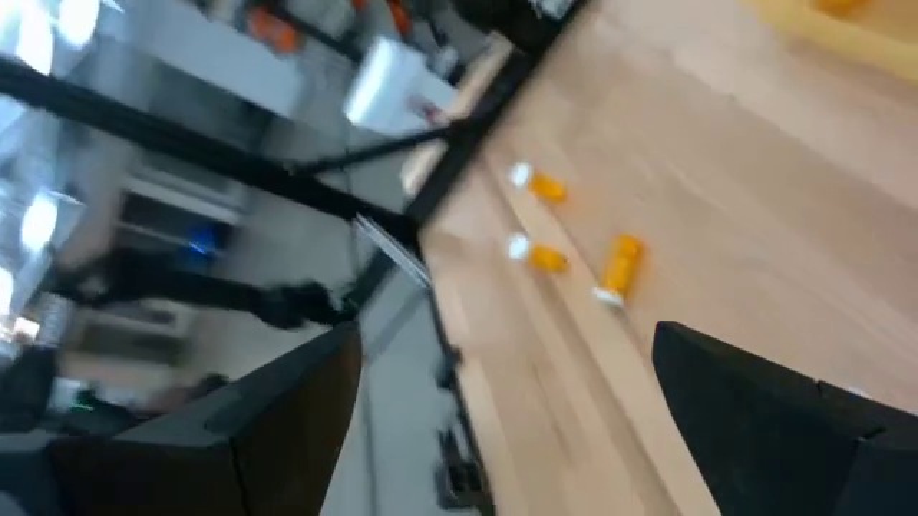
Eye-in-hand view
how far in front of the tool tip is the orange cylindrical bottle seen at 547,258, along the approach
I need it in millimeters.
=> 355 mm ahead.
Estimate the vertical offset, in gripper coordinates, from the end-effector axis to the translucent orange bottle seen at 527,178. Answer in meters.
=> Go 0.036 m down.
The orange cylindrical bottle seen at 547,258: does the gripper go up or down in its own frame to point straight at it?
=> You'd move down.
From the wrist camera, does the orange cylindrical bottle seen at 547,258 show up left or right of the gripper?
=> Right, judging by the image.
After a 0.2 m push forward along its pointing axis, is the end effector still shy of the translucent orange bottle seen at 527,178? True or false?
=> true
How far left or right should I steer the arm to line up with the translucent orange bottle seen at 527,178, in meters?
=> 0.059 m right, approximately.
